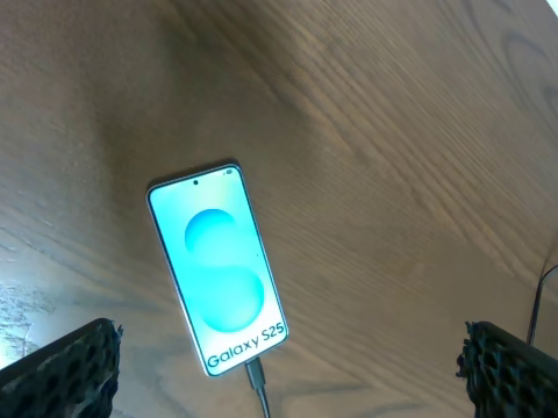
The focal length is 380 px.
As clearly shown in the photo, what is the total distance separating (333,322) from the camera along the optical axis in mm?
332

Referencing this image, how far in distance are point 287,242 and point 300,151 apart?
2.98 inches

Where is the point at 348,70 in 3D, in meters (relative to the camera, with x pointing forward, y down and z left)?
(0.336, -0.124, -0.062)

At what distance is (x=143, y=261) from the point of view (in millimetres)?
259

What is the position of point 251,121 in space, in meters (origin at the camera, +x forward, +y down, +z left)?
(0.294, -0.068, 0.021)

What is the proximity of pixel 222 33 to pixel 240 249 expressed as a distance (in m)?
0.162

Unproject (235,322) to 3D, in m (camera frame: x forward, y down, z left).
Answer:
(0.281, 0.084, 0.032)

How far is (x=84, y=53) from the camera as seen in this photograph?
0.240 metres

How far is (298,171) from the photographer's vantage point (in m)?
0.314

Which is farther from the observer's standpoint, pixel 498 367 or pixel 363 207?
pixel 363 207

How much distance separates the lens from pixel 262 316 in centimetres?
29.1

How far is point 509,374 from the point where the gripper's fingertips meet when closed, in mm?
50

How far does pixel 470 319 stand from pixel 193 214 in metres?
0.339

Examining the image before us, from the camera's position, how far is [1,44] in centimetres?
22.1

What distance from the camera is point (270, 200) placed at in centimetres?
30.3

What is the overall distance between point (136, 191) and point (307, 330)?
0.178 meters

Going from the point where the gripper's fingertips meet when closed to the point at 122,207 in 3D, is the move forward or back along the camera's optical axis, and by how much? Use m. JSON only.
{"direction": "forward", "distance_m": 0.157}

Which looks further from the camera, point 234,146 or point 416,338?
point 416,338

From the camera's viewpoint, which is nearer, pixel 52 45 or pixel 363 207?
pixel 52 45

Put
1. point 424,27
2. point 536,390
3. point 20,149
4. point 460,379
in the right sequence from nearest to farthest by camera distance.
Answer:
point 536,390 < point 20,149 < point 424,27 < point 460,379

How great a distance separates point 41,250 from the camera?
23.2 cm

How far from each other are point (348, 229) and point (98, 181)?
20.4 centimetres

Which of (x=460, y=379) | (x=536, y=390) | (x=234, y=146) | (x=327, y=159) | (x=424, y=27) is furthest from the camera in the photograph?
(x=460, y=379)

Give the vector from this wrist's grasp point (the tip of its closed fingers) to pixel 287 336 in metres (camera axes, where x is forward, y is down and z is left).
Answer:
(0.216, 0.071, -0.005)

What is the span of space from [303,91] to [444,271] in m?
0.242

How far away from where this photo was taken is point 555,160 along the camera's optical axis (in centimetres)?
50.1

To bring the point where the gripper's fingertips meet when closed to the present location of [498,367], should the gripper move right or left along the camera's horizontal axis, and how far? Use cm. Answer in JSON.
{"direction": "right", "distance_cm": 4.5}
